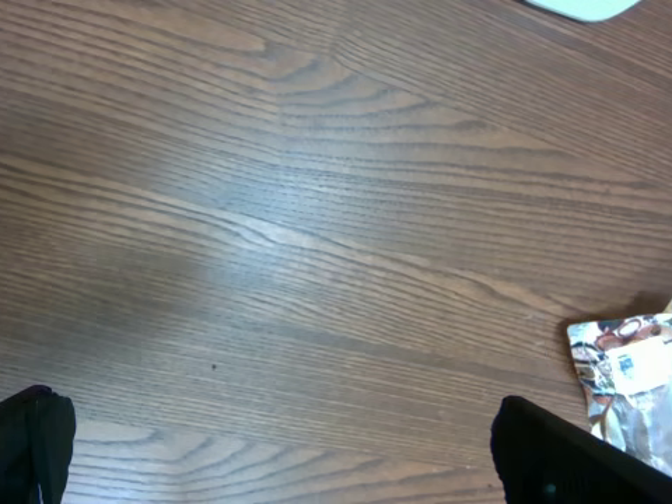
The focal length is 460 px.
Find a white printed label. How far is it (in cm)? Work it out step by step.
Location: (641, 366)
Endpoints: (633, 343), (645, 391)
Size in the image = √((645 - 633)² + (391 - 343)²) = 49 px
True size ≈ 4.2 cm
Distance = focal length × true size / size in the image = 460 × 4.2 / 49 = 39.4 cm
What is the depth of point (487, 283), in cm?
37.6
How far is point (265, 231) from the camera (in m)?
0.328
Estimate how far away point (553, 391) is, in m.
0.402
